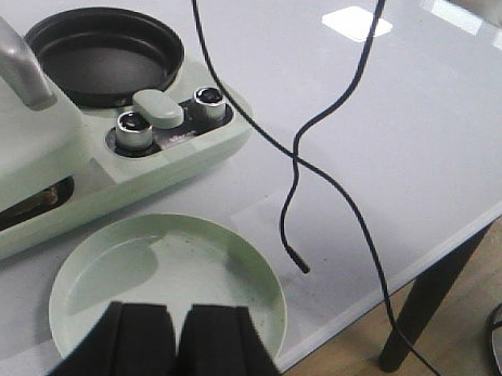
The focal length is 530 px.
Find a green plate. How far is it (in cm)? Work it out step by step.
Pixel: (175, 261)
Edge pixels: (53, 286), (280, 286)
Size in the image = 280 − 53 = 227 px
Physical size ≈ 18.4 cm
Distance = focal length × physical size ÷ size in the image = 530 × 18.4 ÷ 227 = 43.0 cm
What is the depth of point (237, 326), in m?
0.10
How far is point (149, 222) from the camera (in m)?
0.48
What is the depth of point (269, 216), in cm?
51.7
